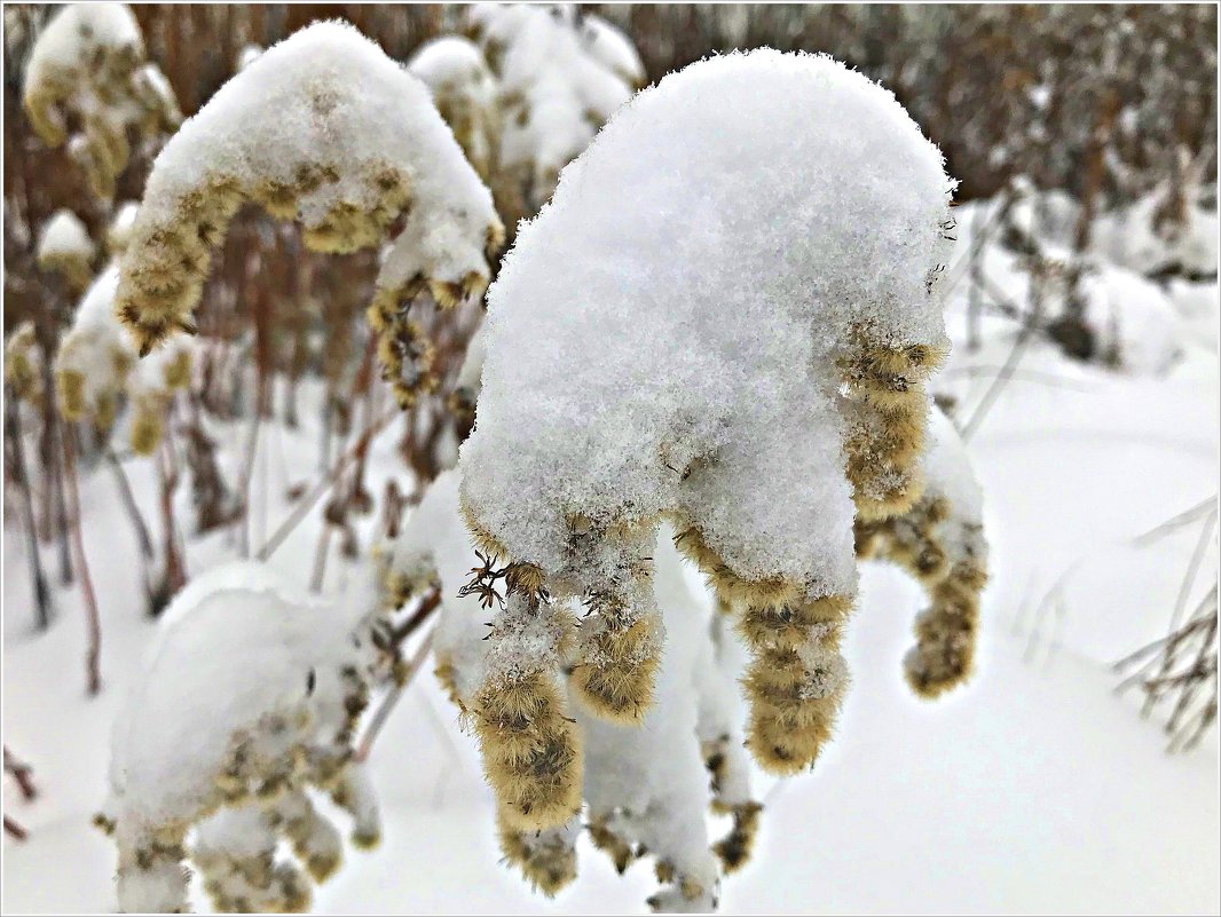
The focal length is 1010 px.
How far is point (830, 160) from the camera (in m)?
0.19
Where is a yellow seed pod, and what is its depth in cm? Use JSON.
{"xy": [529, 751], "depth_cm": 18.2}
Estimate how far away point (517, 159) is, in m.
0.47
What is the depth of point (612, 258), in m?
0.18
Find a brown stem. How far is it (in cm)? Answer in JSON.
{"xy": [84, 569], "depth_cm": 48.0}
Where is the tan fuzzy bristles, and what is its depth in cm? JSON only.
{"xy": [794, 679], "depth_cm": 19.4}
